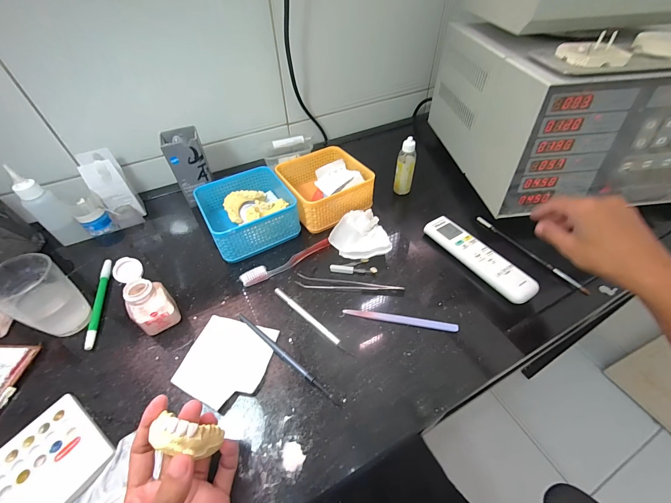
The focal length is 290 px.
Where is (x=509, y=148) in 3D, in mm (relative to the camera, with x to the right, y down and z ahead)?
(252, -149, 425)

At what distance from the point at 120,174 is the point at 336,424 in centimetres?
50.7

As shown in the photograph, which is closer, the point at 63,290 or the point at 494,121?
the point at 63,290

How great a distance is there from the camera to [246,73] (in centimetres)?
70.3

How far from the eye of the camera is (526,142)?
397mm

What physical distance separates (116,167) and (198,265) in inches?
9.14

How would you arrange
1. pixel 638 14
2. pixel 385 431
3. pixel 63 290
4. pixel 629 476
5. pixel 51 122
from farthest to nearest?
pixel 629 476, pixel 51 122, pixel 638 14, pixel 63 290, pixel 385 431

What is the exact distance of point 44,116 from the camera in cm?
45.6

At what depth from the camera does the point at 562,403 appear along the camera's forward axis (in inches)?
38.26

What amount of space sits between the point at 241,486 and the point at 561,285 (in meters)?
0.47

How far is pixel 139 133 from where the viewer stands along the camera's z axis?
57.7 centimetres

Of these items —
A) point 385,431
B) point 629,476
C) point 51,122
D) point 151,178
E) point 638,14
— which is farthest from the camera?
point 629,476

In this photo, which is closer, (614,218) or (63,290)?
(614,218)

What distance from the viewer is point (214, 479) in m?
0.26

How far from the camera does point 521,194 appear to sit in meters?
0.46

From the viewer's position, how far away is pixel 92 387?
33.0cm

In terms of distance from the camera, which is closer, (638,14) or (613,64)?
(613,64)

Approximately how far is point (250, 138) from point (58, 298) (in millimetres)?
429

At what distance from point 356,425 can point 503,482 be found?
967mm

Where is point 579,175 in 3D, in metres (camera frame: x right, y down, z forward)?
(0.371, -0.116, 0.448)

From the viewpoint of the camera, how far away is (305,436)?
288 millimetres

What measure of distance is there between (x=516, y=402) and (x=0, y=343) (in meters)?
1.28

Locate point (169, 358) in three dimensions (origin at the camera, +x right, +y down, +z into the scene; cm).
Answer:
(-19.5, 12.6, 34.6)
